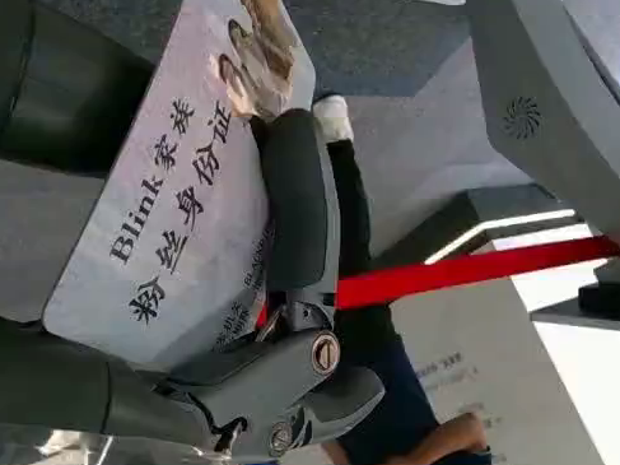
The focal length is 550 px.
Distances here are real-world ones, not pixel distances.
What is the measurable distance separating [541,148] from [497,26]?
299 millimetres

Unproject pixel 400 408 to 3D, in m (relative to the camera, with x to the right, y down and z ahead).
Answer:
(0.282, 0.554, 1.738)

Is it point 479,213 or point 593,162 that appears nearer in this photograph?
point 593,162

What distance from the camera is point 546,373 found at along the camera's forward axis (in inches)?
116.44

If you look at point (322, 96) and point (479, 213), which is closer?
point (322, 96)

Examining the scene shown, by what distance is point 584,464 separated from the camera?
280.0 centimetres

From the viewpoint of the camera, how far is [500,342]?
318.2cm

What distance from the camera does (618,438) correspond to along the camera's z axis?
2.87 metres

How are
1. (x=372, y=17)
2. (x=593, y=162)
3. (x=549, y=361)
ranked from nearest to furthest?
(x=593, y=162)
(x=372, y=17)
(x=549, y=361)

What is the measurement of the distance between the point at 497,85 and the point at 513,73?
0.164 ft

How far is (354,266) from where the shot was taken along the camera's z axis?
175.9 centimetres

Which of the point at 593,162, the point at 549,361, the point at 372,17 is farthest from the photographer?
the point at 549,361

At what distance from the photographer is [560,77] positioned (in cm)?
120.1

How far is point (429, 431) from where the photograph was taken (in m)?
1.76

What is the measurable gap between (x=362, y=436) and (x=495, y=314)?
5.616 ft

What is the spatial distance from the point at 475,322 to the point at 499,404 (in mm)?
481

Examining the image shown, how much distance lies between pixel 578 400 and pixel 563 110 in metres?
2.21

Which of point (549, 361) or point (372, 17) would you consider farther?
point (549, 361)

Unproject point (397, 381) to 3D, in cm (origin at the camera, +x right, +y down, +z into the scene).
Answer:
(27.4, 47.1, 174.3)

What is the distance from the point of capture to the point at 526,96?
4.047 ft

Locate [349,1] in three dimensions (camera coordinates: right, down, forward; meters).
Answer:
(0.103, -0.615, 1.484)

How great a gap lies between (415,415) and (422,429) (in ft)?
0.16

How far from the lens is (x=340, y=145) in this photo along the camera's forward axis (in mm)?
1862
